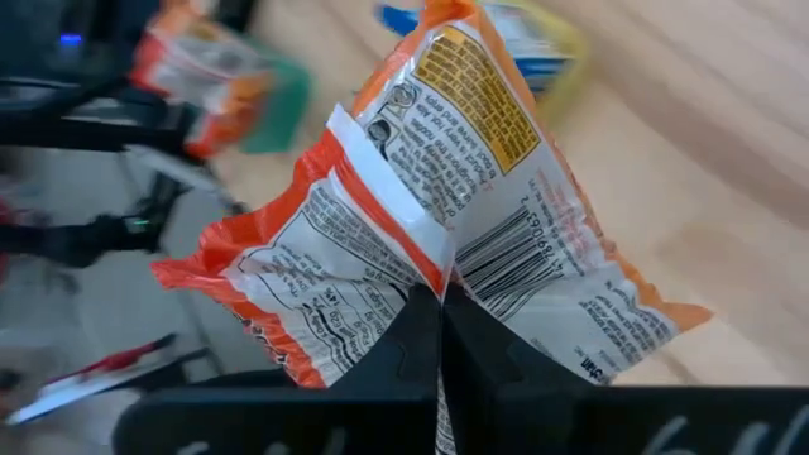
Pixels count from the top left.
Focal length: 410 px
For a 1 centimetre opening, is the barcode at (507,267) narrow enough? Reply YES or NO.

NO.

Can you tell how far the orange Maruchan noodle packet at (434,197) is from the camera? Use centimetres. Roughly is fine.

~11 centimetres.

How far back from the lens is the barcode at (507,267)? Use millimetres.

~121 millimetres.

